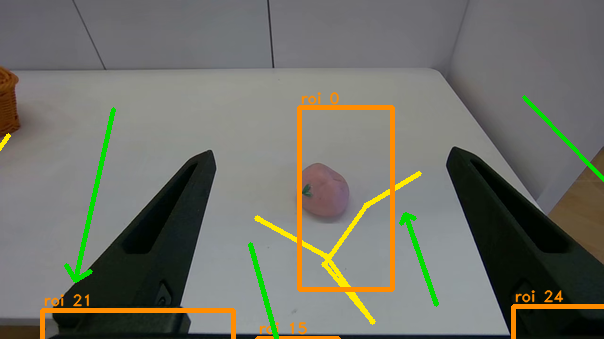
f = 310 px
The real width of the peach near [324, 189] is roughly 5.7 centimeters.
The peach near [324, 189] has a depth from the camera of 30.7 centimeters.
